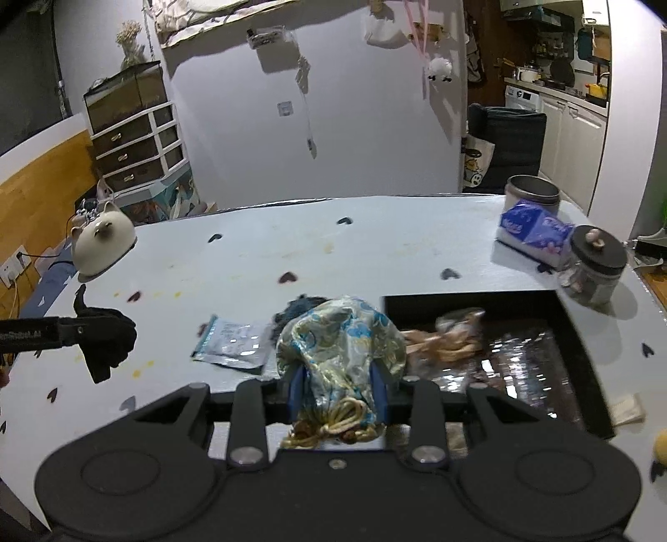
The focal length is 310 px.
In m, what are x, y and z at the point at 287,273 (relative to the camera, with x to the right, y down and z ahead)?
(-0.080, -0.025, 0.467)

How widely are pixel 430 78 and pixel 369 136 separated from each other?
33.5cm

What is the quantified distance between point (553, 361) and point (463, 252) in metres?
0.238

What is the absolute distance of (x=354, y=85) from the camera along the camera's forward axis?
954mm

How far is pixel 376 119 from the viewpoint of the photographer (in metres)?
1.038

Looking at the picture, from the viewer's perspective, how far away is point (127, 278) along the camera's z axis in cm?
52.0

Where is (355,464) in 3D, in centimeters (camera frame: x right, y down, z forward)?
(0.3, 3.4, 5.4)

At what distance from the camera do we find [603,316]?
318 millimetres

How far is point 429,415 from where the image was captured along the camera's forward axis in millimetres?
71

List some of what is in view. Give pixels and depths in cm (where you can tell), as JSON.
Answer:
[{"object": "lidded glass jar", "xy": [596, 267]}, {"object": "light table", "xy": [375, 246], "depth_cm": 49.4}, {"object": "metal tin", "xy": [531, 193], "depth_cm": 49.0}, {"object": "tissue pack", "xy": [536, 231], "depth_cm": 40.3}, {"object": "flat plastic packet", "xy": [233, 341], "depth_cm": 36.4}, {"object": "black tray", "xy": [584, 355], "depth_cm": 22.0}]

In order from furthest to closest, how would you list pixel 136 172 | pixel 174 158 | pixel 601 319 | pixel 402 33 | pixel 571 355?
1. pixel 174 158
2. pixel 136 172
3. pixel 402 33
4. pixel 601 319
5. pixel 571 355

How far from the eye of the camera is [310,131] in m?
1.088

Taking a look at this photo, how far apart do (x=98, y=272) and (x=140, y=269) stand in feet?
0.486

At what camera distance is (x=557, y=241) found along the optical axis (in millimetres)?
378

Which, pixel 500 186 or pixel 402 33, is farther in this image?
pixel 500 186

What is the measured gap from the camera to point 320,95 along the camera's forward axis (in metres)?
0.989

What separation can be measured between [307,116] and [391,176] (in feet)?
1.363

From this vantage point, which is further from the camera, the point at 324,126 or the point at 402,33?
the point at 324,126
